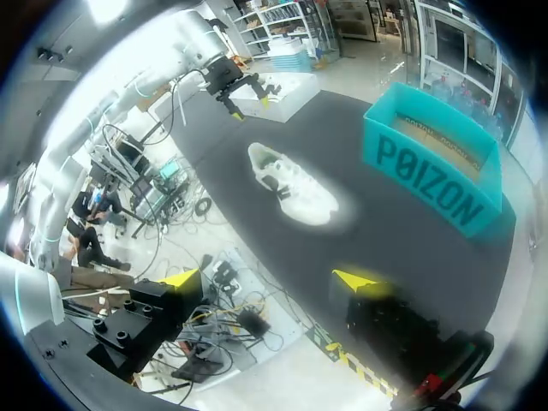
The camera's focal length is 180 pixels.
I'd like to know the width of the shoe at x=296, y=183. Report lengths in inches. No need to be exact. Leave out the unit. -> 4
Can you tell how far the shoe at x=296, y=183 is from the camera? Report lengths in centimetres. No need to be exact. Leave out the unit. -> 42
